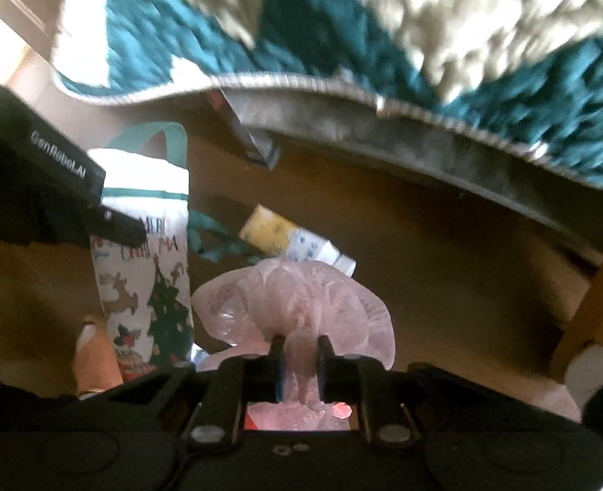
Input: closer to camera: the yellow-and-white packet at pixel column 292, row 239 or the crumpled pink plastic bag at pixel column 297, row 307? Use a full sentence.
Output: Depth-wise, of the yellow-and-white packet at pixel column 292, row 239 and the crumpled pink plastic bag at pixel column 297, row 307, the nearer is the crumpled pink plastic bag.
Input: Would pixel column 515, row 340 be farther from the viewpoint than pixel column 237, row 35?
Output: yep
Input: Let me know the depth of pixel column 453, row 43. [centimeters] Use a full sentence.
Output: The camera is separated from pixel column 453, row 43 by 11.8 cm.
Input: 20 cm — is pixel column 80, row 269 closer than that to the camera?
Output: nope
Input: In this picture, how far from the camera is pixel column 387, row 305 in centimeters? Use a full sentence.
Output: From the viewpoint of this photo, pixel column 387, row 305 is 35.7 cm away.
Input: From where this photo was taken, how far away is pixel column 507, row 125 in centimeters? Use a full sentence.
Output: The depth at pixel column 507, row 125 is 15.6 cm.
